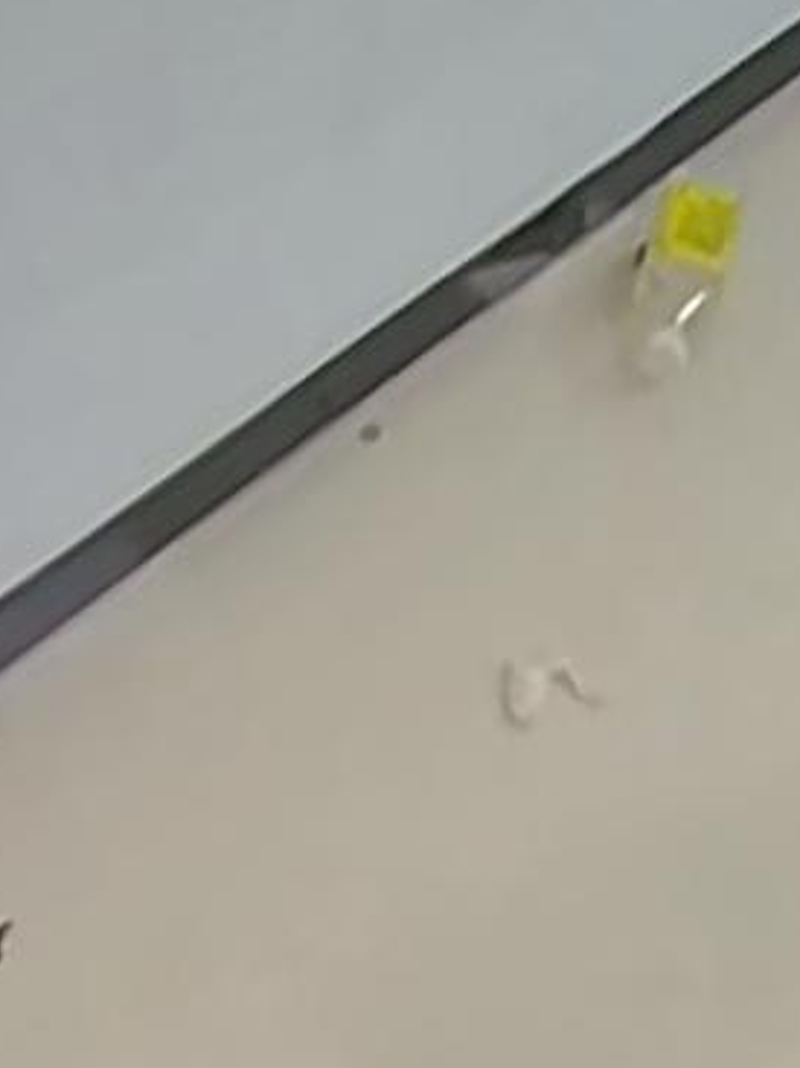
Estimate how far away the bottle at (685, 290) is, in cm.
138.8
